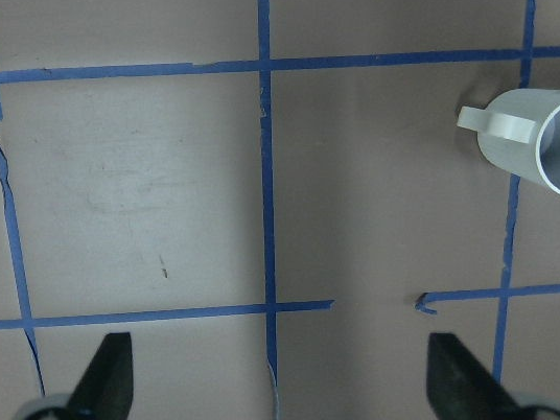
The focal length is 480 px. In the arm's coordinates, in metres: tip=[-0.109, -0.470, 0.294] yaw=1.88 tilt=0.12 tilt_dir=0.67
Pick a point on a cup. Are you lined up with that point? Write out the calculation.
Cup: pixel (522, 127)
Where the gripper would land: (238, 162)
Gap right in the image ≈ 0.216 m
Gap up in the image ≈ 0.041 m
Image right, in the arm's axes = (cos(yaw), sin(yaw)) = (cos(1.88), sin(1.88)) = (-0.304, 0.953)
Image up, in the arm's axes = (-sin(yaw), cos(yaw)) = (-0.953, -0.304)
Move = gap right × image right + gap up × image up = 0.216 × (-0.304, 0.953) + 0.041 × (-0.953, -0.304) = (-0.105, 0.193) m
New position = tip + move = (-0.109, -0.470) + (-0.105, 0.193) = (-0.214, -0.277) m
Length of the move = √((-0.105)² + 0.193²) = 0.220 m
Lined up (within 0.02 m)? 0.220 ≥ 0.02, so no
